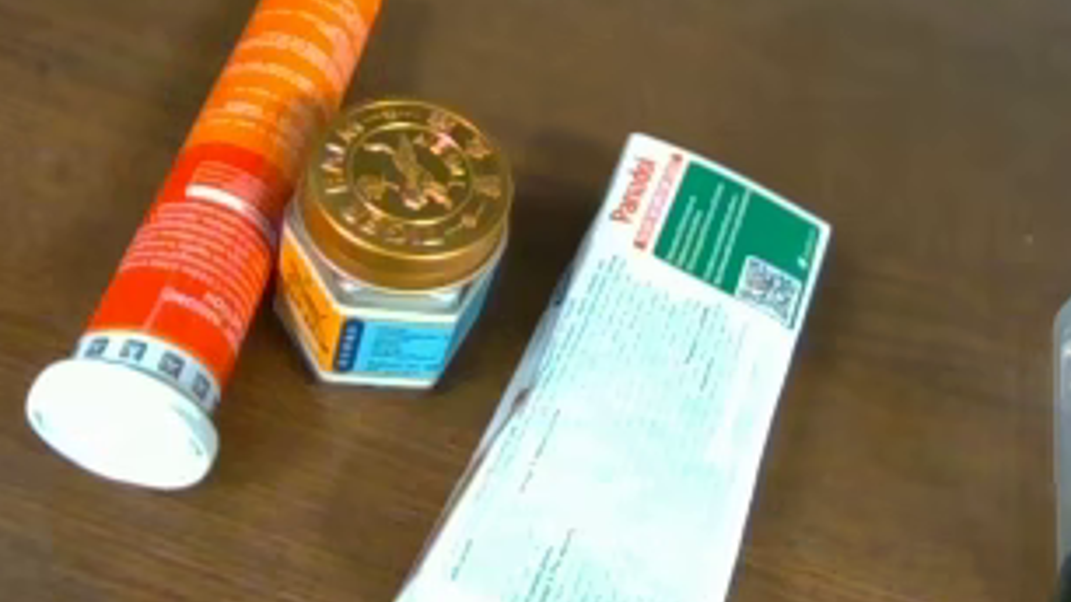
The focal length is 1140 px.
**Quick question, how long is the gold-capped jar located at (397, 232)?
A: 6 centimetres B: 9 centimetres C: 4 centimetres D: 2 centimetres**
A

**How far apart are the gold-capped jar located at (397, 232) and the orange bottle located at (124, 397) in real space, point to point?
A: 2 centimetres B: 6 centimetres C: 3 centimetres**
B

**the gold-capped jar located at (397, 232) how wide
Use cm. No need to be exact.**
4 centimetres

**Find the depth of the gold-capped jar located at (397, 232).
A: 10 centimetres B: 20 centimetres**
B

